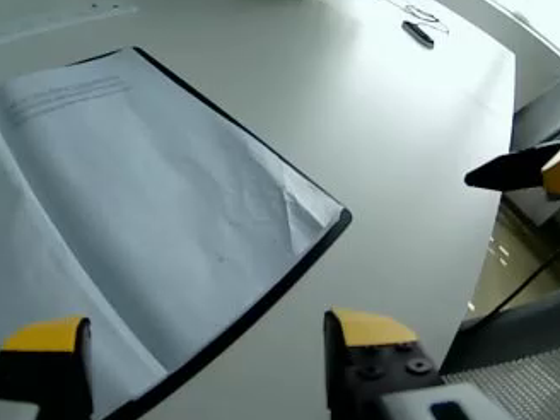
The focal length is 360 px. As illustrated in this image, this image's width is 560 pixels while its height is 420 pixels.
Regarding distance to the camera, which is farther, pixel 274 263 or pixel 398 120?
pixel 398 120

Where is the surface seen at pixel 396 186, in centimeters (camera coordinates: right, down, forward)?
(12.2, -2.0, 36.1)

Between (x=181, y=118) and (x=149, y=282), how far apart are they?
0.167m

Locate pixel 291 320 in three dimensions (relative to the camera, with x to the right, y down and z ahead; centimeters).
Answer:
(0.9, 7.3, 23.4)

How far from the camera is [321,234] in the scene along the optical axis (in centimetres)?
28.0

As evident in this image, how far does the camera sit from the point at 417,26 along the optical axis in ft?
2.696

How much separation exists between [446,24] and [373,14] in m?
0.504

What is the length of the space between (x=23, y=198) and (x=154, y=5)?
1.379ft

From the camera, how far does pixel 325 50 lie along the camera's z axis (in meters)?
0.533

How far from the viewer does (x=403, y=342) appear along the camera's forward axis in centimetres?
9.5

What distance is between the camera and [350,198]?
1.066ft

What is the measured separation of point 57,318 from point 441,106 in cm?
58.6

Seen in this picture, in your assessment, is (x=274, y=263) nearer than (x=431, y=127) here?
Yes

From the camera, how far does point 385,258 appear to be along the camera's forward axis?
0.294 meters

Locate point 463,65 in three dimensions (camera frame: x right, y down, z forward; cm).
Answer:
(48.4, -33.4, 77.8)

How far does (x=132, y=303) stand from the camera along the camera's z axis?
19.5cm

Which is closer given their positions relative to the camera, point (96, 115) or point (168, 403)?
point (168, 403)

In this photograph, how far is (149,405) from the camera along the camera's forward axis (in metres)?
0.170

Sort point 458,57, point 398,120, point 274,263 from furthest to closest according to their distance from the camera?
point 458,57
point 398,120
point 274,263

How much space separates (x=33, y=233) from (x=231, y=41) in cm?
37.6

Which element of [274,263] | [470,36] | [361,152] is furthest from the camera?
[470,36]

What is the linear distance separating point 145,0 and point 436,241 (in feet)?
1.770

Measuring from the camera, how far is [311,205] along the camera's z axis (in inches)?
11.46
